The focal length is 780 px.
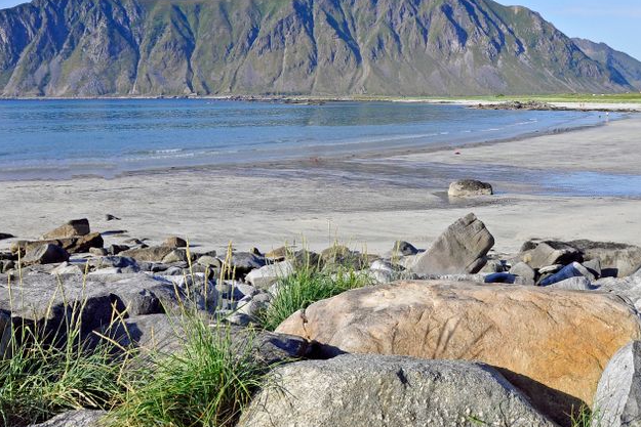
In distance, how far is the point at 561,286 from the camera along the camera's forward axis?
7095 mm

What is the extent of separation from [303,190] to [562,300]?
72.5ft

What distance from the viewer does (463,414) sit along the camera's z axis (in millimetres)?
4512

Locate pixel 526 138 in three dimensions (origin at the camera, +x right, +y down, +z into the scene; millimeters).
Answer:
(14784, -5364, 54593)

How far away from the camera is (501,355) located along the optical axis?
17.5 feet

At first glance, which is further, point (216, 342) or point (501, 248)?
point (501, 248)

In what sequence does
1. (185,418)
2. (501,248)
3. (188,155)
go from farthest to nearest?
1. (188,155)
2. (501,248)
3. (185,418)

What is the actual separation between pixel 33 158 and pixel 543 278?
39.0 meters

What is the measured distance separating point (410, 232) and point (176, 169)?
2028 cm

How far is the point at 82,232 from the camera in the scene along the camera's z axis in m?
18.3

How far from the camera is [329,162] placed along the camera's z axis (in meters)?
39.0

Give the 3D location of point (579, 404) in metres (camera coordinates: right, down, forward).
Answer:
(1.74, 1.28, 5.10)

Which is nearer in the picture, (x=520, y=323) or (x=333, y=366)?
(x=333, y=366)

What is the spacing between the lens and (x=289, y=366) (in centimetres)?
467

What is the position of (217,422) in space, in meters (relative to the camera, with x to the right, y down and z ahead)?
(-0.58, 1.20, 4.55)

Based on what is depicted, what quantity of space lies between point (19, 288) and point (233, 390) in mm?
2830

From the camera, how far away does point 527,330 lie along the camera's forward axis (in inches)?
213

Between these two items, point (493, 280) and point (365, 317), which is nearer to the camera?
point (365, 317)

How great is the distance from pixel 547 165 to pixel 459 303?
31.7 metres

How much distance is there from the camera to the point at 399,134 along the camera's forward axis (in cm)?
6343

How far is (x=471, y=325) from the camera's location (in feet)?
18.0

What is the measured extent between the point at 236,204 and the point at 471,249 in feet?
44.3

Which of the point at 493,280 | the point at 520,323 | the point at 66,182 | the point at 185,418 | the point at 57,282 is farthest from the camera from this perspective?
the point at 66,182
